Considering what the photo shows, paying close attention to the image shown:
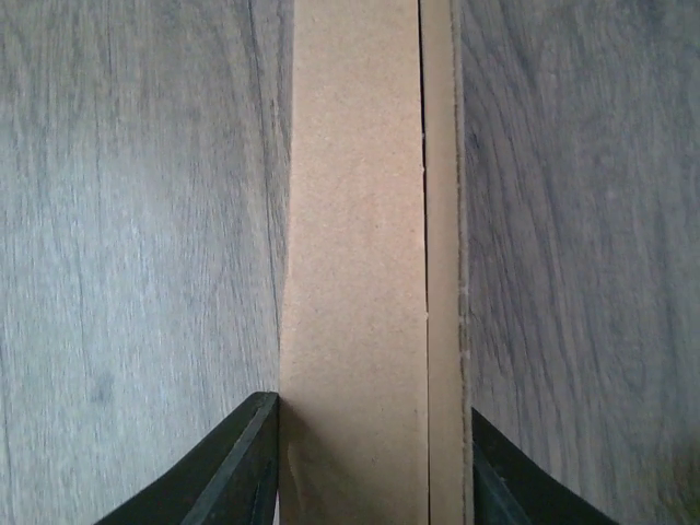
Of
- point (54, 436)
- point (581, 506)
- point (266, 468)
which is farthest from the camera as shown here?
point (54, 436)

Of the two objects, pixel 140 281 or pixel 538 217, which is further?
pixel 538 217

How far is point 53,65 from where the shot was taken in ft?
0.725

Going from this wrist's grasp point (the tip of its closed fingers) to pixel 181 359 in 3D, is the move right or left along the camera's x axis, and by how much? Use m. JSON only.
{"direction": "left", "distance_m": 0.087}

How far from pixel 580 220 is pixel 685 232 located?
6.6 centimetres

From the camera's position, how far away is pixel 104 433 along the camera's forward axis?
212 millimetres

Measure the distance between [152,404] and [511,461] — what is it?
0.659 feet

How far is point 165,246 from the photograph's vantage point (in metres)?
0.221

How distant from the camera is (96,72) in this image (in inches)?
8.77

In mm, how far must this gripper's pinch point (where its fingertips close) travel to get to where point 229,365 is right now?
141

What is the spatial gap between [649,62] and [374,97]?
9.99 inches

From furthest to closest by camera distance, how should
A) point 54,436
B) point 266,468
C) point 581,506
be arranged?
point 54,436 → point 266,468 → point 581,506

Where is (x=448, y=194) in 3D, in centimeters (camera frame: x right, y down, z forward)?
(2.0, -1.3, 8.3)

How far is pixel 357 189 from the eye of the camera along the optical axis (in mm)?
90

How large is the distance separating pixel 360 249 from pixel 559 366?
0.198 metres

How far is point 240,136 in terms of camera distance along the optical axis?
0.747 feet

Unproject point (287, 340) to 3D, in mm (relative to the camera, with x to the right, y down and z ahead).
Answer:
(-12, 16, 87)

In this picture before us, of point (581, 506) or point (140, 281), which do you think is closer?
point (581, 506)

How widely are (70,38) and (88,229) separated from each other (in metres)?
0.102

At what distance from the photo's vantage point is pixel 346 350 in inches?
3.33

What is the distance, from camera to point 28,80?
219mm

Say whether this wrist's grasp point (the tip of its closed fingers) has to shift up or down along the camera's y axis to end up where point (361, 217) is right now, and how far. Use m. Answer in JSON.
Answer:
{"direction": "up", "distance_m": 0.044}

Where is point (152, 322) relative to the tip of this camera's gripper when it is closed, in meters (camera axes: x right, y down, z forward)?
(-0.102, -0.004, 0.123)

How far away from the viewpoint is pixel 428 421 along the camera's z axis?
0.079 metres

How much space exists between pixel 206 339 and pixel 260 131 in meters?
0.114

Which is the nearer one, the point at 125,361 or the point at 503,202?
the point at 125,361

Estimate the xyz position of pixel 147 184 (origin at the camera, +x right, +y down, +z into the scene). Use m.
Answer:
(-0.105, -0.041, 0.222)
